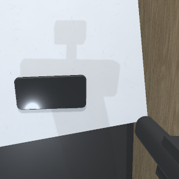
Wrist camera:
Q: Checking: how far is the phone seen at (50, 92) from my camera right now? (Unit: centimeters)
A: It's about 39 centimeters away.
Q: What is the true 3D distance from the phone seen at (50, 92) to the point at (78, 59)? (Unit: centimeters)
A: My estimate is 9 centimeters.
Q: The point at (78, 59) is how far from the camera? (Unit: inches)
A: Maybe 15 inches.
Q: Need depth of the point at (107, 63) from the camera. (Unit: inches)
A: 16 inches, roughly.
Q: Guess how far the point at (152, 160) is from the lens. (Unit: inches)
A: About 46 inches from the camera.
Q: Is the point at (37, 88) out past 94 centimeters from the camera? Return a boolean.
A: false
